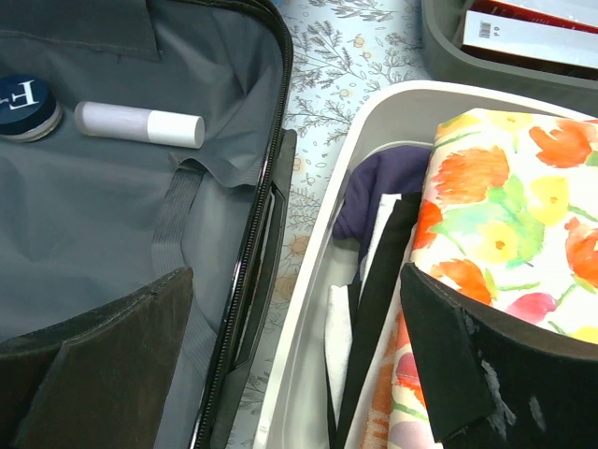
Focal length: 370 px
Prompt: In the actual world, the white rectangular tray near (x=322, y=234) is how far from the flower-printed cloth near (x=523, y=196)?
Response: Roughly 12.4 centimeters in a straight line.

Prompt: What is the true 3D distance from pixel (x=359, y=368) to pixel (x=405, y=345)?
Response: About 4.6 centimeters, straight-line.

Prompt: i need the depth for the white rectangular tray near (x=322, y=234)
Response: 25.5 centimeters from the camera.

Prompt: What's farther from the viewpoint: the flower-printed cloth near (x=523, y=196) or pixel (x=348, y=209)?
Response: Probably pixel (x=348, y=209).

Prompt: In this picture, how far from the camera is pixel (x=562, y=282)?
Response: It's 21.1 centimeters away.

